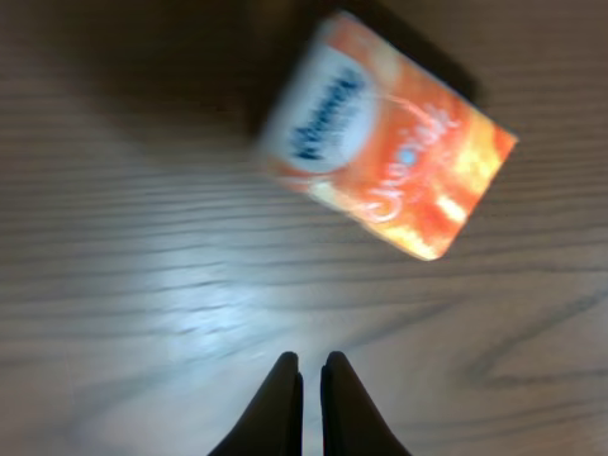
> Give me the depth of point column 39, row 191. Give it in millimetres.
137 mm
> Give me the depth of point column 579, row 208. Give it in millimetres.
182 mm
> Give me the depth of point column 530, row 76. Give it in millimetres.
156 mm
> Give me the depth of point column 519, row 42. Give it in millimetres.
151 mm
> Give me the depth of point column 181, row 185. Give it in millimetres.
145 mm
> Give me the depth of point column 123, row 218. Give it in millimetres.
145 mm
